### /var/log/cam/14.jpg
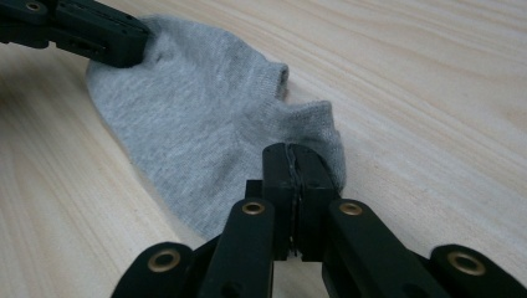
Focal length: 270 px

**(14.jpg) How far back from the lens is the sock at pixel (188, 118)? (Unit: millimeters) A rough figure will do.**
133 mm

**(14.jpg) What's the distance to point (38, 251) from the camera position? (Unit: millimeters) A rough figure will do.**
127 mm

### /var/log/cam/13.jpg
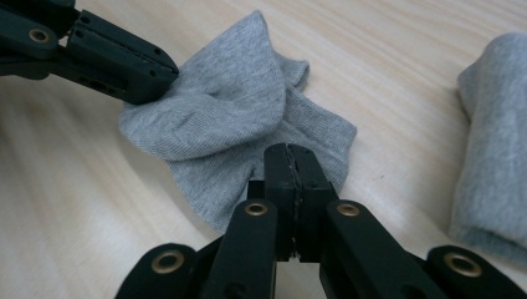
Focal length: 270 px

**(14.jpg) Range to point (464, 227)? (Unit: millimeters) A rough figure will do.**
102 mm

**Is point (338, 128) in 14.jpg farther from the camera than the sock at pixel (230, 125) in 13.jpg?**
yep

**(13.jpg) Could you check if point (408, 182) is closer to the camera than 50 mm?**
nope

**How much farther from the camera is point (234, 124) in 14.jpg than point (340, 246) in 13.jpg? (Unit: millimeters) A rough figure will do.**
61 mm

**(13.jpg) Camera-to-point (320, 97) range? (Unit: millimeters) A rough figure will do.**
135 mm

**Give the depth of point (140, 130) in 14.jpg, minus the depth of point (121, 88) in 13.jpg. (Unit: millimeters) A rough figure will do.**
23 mm

